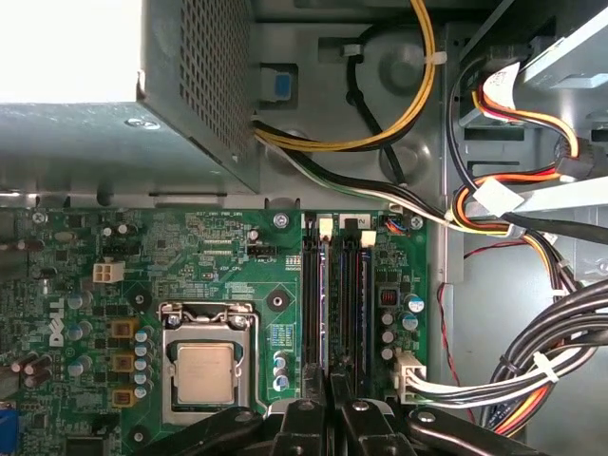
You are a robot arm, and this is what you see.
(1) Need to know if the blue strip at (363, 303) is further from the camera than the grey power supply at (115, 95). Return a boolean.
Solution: true
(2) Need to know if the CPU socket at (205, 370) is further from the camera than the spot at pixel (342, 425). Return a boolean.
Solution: true
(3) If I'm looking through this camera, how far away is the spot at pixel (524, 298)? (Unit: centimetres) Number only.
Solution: 21.6
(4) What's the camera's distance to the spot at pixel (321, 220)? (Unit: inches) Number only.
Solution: 7.3
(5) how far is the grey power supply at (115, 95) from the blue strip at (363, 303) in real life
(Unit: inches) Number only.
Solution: 5.9
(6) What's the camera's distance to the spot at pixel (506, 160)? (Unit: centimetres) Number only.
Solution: 20.6
